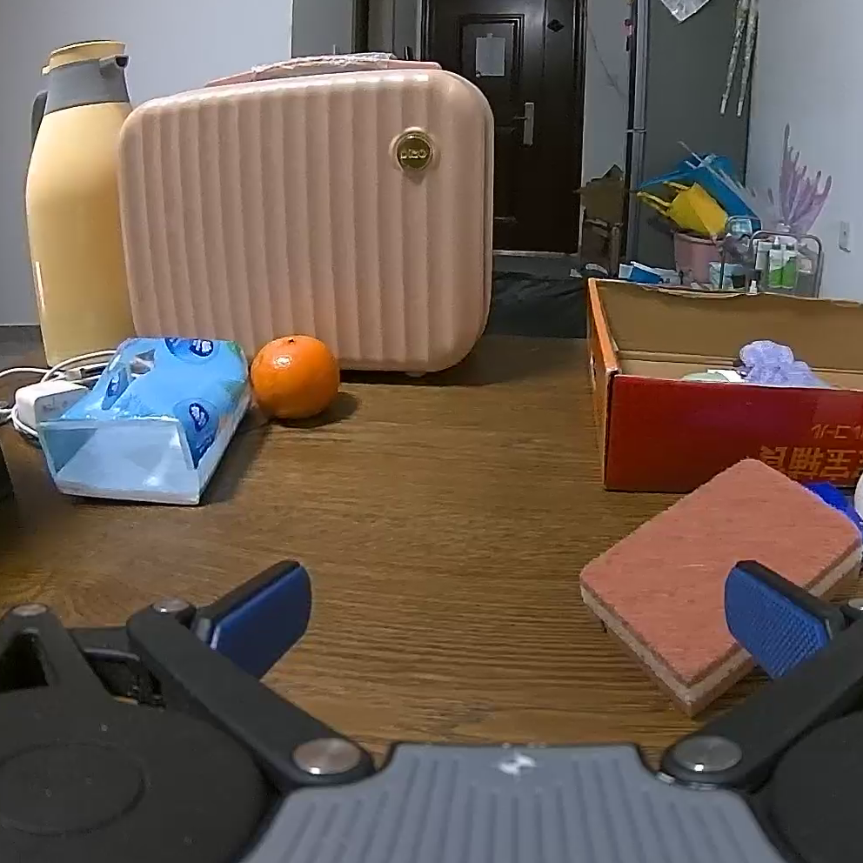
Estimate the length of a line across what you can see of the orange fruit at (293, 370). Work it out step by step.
Real span ≈ 5.8 cm
Edges: (288, 336), (302, 418)
Apparent span = √((302 - 288)² + (418 - 336)²) = 83 px
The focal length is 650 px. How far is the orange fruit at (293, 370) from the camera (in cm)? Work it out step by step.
Depth = focal length · real span / apparent span = 650 · 5.8 / 83 = 45.4 cm
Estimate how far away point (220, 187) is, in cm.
43.7
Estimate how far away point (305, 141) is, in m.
0.42
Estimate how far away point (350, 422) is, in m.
0.44
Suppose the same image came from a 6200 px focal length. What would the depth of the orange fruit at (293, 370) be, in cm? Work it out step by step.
Depth = focal length · real span / apparent span = 6200 · 5.8 / 83 = 433.3 cm
